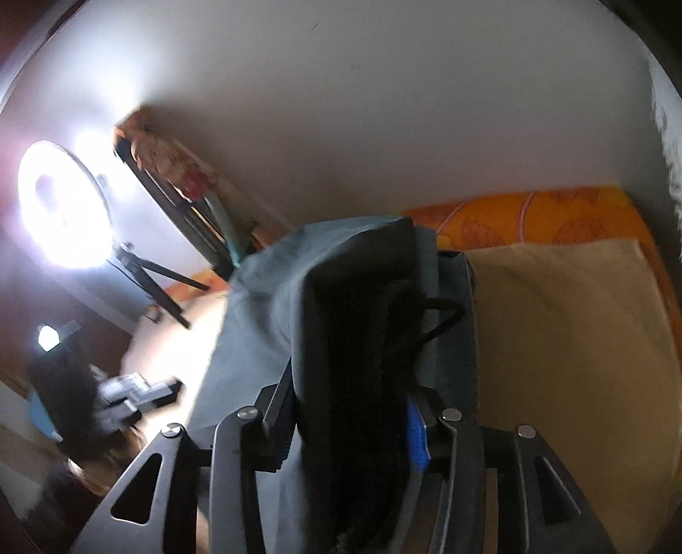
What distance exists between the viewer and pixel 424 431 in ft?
0.22

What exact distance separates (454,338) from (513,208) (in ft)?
0.61

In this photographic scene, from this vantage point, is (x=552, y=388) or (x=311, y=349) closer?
(x=311, y=349)

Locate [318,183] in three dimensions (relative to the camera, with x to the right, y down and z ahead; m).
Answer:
(-0.028, -0.138, 0.311)

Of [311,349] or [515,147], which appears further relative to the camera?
[515,147]

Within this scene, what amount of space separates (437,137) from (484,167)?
0.208 feet

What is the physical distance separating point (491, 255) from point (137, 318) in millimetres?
2019

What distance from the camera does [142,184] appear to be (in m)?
0.25

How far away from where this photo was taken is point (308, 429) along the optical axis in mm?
89

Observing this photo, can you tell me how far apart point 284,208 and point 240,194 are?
7.0cm

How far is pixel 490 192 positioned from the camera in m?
0.26

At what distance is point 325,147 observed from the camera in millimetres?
266

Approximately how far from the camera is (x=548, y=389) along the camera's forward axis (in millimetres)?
132

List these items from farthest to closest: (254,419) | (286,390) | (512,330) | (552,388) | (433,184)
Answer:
1. (433,184)
2. (512,330)
3. (552,388)
4. (286,390)
5. (254,419)

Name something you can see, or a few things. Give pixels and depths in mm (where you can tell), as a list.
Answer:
- tan sheet (567,341)
- pants (354,324)
- tripod (158,293): 419 mm

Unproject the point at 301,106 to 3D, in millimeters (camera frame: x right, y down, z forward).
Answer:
(-42, -195, 224)

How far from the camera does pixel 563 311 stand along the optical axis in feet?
0.50

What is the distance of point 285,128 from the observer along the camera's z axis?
9.81 inches
